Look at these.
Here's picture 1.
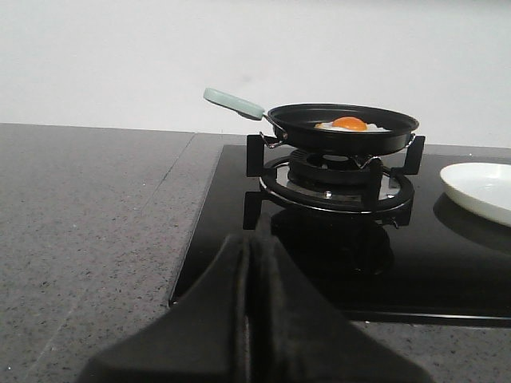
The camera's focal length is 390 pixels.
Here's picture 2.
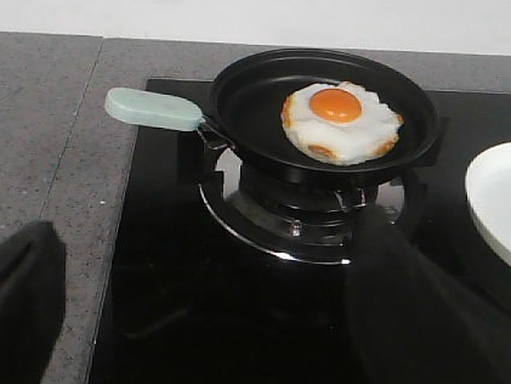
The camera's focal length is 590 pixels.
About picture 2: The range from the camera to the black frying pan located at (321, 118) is 0.442 metres.
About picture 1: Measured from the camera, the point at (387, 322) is 0.250 metres away.
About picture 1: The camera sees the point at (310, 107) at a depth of 0.518 metres.
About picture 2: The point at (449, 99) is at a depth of 0.632 metres.
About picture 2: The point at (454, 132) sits 0.581 metres from the camera.
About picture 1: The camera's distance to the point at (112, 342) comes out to 0.224 metres.
